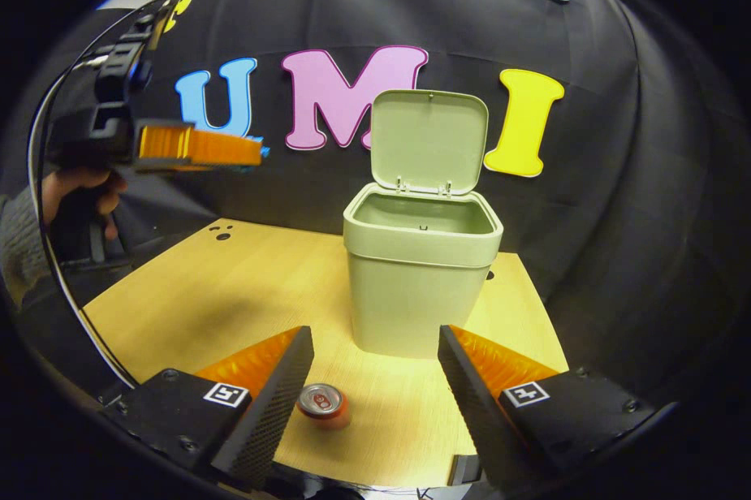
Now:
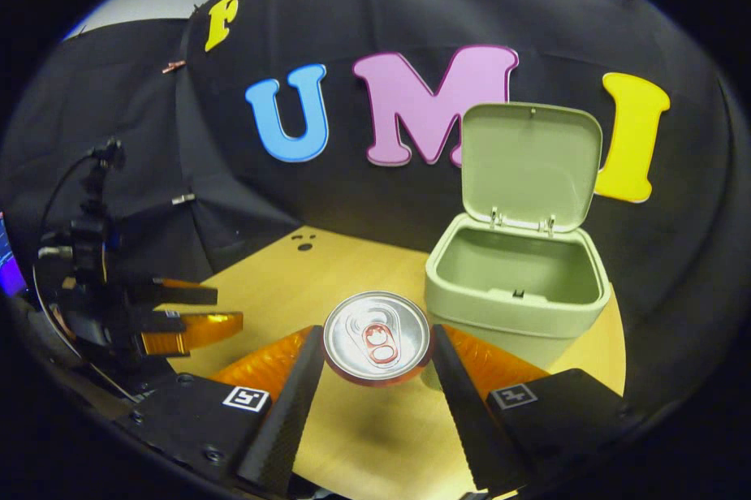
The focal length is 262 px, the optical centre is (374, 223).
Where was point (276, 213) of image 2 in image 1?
[194, 205]
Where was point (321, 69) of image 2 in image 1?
[253, 62]
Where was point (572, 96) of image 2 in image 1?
[470, 88]
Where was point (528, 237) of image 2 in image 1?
[429, 200]
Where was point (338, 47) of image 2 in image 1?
[272, 43]
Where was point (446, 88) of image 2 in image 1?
[362, 81]
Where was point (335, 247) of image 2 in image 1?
[252, 235]
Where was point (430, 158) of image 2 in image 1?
[343, 143]
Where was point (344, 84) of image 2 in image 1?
[271, 77]
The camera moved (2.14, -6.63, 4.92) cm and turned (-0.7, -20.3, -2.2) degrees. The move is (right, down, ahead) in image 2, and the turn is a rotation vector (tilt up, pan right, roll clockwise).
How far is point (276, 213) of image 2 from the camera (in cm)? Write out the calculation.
Match in image 1: (194, 205)
Lens distortion: too large to triangulate
Depth by eye ≈ 99.0 cm
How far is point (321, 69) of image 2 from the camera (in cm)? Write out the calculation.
Match in image 1: (253, 62)
Lens distortion: too large to triangulate
Depth by eye ≈ 51.3 cm
